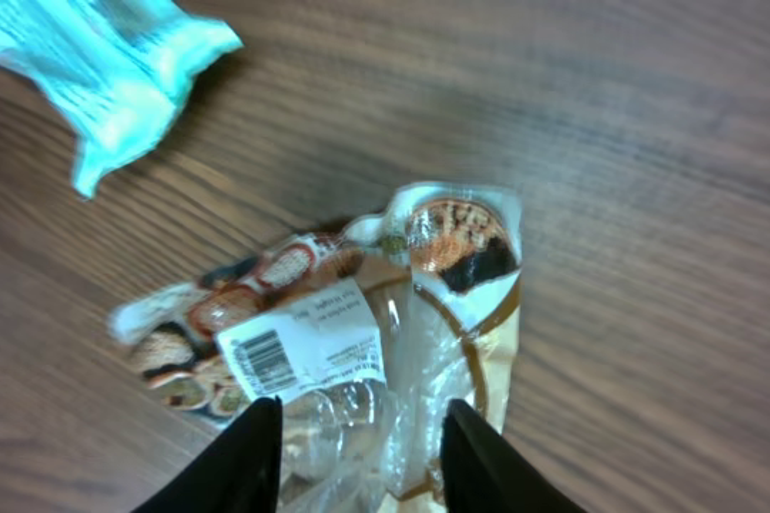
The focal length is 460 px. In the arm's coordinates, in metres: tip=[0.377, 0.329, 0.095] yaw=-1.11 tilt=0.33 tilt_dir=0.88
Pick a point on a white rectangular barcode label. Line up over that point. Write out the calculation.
White rectangular barcode label: pixel (301, 354)
Where the gripper would land: (387, 332)
Gap right in the picture ≈ -0.027 m
Gap up in the picture ≈ -0.005 m
Picture right, in the arm's axes = (cos(yaw), sin(yaw)) = (cos(-1.11), sin(-1.11)) = (0.445, -0.896)
Picture up, in the arm's axes = (-sin(yaw), cos(yaw)) = (0.896, 0.445)
Move = gap right * picture right + gap up * picture up = -0.027 * (0.445, -0.896) + (-0.005) * (0.896, 0.445) = (-0.016, 0.022) m
Goal = tip + move = (0.377, 0.329) + (-0.016, 0.022) = (0.361, 0.351) m
Distance to move = sqrt((-0.016)^2 + 0.022^2) = 0.027 m
Already lined up (within 0.02 m)? 0.027 >= 0.02, so no
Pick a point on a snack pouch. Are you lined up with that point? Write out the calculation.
Snack pouch: pixel (439, 257)
Where the gripper would land: (387, 332)
Gap right in the picture ≈ 0.017 m
Gap up in the picture ≈ 0.025 m
Picture right, in the arm's axes = (cos(yaw), sin(yaw)) = (cos(-1.11), sin(-1.11)) = (0.445, -0.896)
Picture up, in the arm's axes = (-sin(yaw), cos(yaw)) = (0.896, 0.445)
Move = gap right * picture right + gap up * picture up = 0.017 * (0.445, -0.896) + 0.025 * (0.896, 0.445) = (0.030, -0.004) m
Goal = tip + move = (0.377, 0.329) + (0.030, -0.004) = (0.407, 0.325) m
Distance to move = sqrt(0.030^2 + (-0.004)^2) = 0.030 m
Lined up (within 0.02 m)? 0.030 >= 0.02, so no
